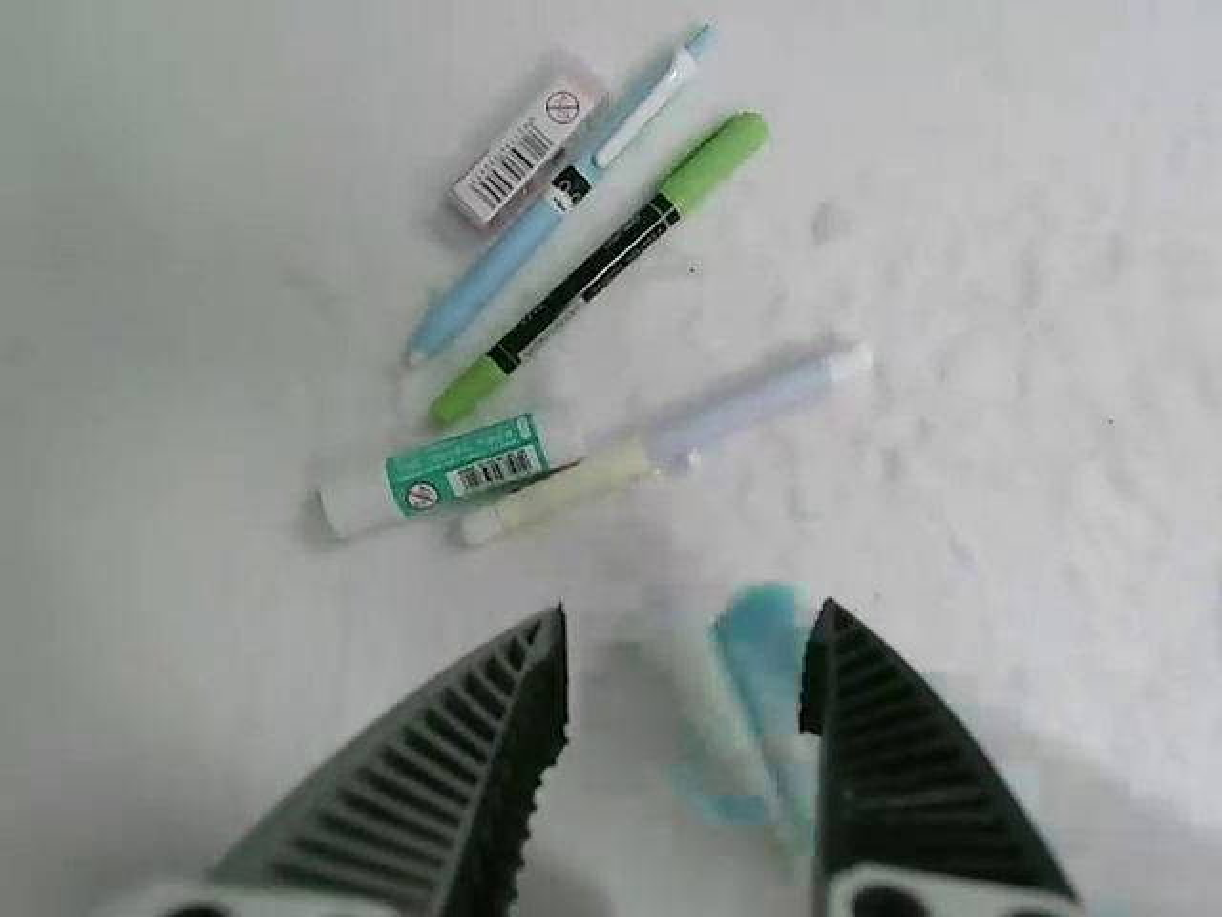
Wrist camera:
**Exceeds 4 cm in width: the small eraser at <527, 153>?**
no

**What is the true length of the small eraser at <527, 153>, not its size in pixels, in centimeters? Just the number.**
6.0

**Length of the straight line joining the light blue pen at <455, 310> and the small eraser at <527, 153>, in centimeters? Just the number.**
5.4

